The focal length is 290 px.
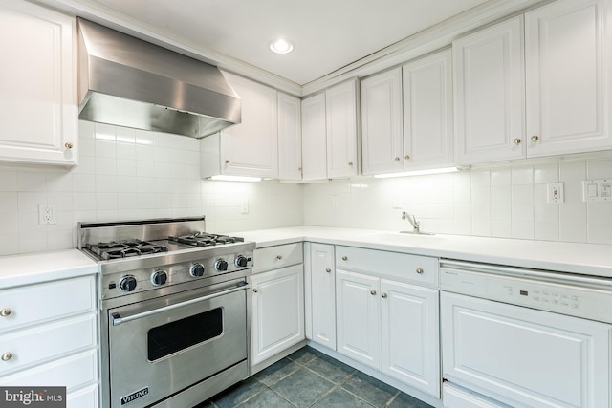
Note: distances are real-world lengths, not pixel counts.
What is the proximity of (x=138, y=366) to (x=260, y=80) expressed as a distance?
2102 millimetres

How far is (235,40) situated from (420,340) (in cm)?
219

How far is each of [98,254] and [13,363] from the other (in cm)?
52

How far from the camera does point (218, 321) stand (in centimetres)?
176

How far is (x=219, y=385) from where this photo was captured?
1729 millimetres

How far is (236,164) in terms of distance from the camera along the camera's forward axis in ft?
7.21

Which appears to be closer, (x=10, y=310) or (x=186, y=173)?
(x=10, y=310)

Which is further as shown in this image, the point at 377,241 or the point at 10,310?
the point at 377,241

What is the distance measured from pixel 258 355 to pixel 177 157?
5.16 feet

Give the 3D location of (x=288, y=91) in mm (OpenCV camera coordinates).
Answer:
(-159, -1013, 2568)

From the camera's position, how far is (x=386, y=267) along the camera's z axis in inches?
70.2

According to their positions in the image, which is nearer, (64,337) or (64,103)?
(64,337)

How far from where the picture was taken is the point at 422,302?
163 cm

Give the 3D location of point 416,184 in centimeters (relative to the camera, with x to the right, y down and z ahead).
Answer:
(89, -15, 231)

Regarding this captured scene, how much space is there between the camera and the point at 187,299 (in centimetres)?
158

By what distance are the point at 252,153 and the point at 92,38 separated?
1.16 m

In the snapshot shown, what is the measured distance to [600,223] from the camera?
159 centimetres

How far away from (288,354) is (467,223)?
167 cm

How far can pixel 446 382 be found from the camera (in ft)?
5.13

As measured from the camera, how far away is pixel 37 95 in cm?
141

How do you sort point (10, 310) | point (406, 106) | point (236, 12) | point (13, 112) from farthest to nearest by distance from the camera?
1. point (406, 106)
2. point (236, 12)
3. point (13, 112)
4. point (10, 310)

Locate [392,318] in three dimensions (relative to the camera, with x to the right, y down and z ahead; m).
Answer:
(0.53, 0.71, 1.77)

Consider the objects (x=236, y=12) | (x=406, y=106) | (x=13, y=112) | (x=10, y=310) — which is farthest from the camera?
(x=406, y=106)
